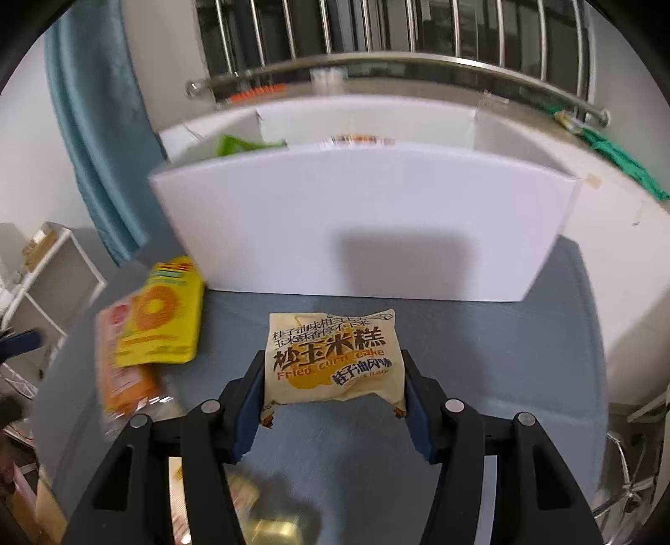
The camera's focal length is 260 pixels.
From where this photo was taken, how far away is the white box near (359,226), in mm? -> 148 mm
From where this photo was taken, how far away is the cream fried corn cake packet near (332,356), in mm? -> 92 mm
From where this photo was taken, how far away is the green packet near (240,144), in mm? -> 206 mm
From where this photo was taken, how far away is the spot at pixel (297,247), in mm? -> 167 mm
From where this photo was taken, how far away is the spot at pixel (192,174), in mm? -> 130 mm
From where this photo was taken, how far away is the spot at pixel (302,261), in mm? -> 175 mm
